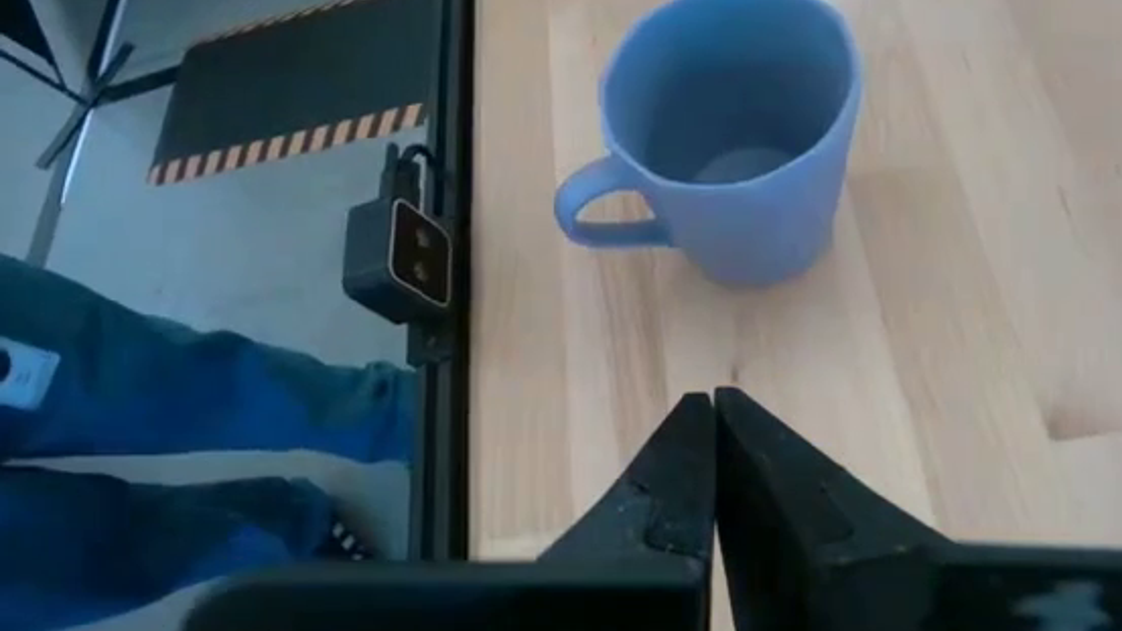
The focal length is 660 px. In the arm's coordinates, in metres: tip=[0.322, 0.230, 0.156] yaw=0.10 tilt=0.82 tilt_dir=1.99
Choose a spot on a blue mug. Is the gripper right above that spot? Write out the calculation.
Blue mug: at (735, 126)
Spot straight below the gripper: (806, 517)
Gap right in the picture ~ -0.013 m
Gap up in the picture ~ 0.164 m
Picture right, in the arm's axes = (cos(yaw), sin(yaw)) = (cos(0.10), sin(0.10)) = (0.995, 0.100)
Picture up, in the arm's axes = (-sin(yaw), cos(yaw)) = (-0.100, 0.995)
Move = gap right * picture right + gap up * picture up = -0.013 * (0.995, 0.100) + 0.164 * (-0.100, 0.995) = (-0.029, 0.162) m
New position = tip + move = (0.322, 0.230) + (-0.029, 0.162) = (0.293, 0.392) m
Distance to move = sqrt((-0.029)**2 + 0.162**2) = 0.165 m
Lined up (within 0.02 m)? 0.165 >= 0.02, so no
